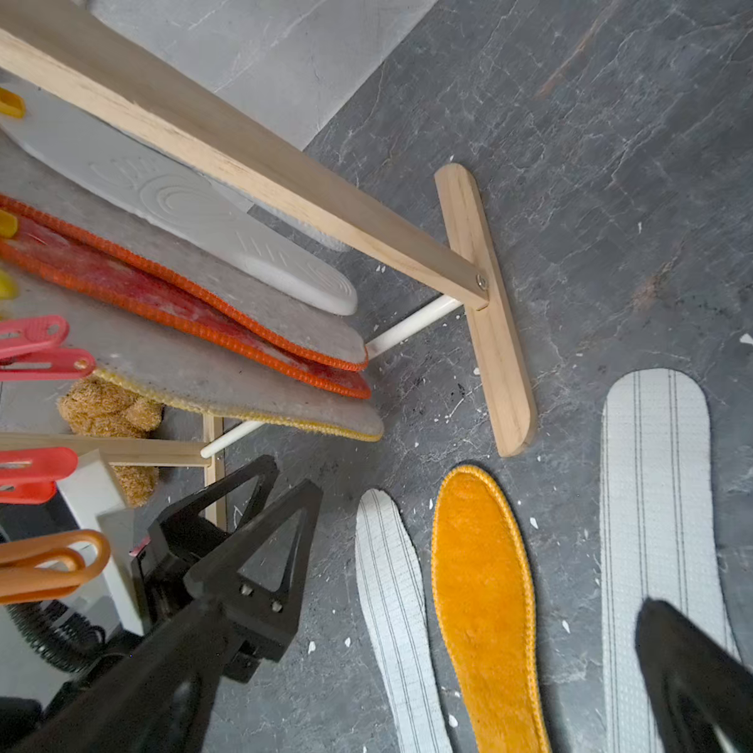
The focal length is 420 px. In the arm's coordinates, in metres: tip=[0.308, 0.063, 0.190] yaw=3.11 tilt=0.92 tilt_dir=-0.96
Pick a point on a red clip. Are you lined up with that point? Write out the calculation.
Red clip: at (5, 351)
Where the gripper would land if lowered straight down: (642, 540)
Gap right in the picture ≈ -0.156 m
Gap up in the picture ≈ 0.070 m
Picture right, in the arm's axes = (cos(yaw), sin(yaw)) = (cos(3.11), sin(3.11)) = (-1.000, 0.032)
Picture up, in the arm's axes = (-sin(yaw), cos(yaw)) = (-0.032, -1.000)
Move = gap right × picture right + gap up × picture up = -0.156 × (-1.000, 0.032) + 0.070 × (-0.032, -1.000) = (0.154, -0.075) m
Target = tip + move = (0.308, 0.063) + (0.154, -0.075) = (0.462, -0.012) m
Distance to move = √(0.154² + (-0.075)²) = 0.171 m
Lined up (within 0.02 m)? 0.171 ≥ 0.02, so no
